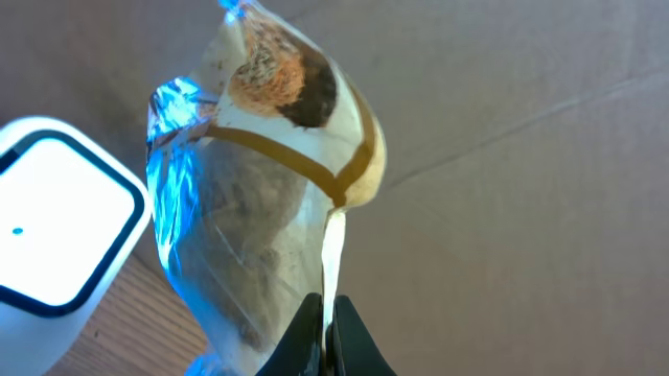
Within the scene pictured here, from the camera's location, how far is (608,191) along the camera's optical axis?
28.0 cm

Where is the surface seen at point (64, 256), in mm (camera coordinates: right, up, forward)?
(-138, -36, 173)

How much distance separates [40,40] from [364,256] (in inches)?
11.16

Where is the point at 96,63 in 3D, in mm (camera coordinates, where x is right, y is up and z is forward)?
(-156, 82, 224)

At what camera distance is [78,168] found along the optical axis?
18.6 cm

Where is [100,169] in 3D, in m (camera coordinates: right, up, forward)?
(-0.135, 0.010, 0.196)

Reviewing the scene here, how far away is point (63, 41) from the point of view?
8.53 inches

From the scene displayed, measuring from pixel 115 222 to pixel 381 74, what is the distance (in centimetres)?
18.9

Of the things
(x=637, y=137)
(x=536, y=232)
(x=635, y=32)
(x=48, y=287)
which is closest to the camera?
(x=48, y=287)

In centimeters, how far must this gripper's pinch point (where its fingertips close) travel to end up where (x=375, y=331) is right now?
29.4

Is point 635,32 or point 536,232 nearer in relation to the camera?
point 635,32

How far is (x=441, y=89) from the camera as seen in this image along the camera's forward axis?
233 millimetres

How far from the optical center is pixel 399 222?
0.289 meters

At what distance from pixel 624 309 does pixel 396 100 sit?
13.60 inches

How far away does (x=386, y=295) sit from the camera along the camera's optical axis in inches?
13.08

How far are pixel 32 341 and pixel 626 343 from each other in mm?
537

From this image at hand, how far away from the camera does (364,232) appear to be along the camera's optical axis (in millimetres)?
293

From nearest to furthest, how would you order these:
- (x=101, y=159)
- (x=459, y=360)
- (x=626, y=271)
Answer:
(x=101, y=159) → (x=626, y=271) → (x=459, y=360)

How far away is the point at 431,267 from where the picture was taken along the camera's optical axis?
0.316 metres

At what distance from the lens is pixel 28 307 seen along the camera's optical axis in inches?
6.20

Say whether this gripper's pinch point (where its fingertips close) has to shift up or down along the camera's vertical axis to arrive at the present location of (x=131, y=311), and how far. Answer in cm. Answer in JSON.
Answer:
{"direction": "down", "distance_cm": 6.5}

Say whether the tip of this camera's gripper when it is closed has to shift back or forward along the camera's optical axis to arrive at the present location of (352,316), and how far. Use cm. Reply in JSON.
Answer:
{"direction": "back", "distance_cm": 1.8}

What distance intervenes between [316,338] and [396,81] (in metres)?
0.196

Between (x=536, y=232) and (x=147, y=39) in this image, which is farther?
(x=536, y=232)

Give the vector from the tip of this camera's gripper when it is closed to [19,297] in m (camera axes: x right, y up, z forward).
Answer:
(-0.144, -0.016, 0.061)

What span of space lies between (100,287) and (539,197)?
318 millimetres

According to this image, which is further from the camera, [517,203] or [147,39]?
[517,203]
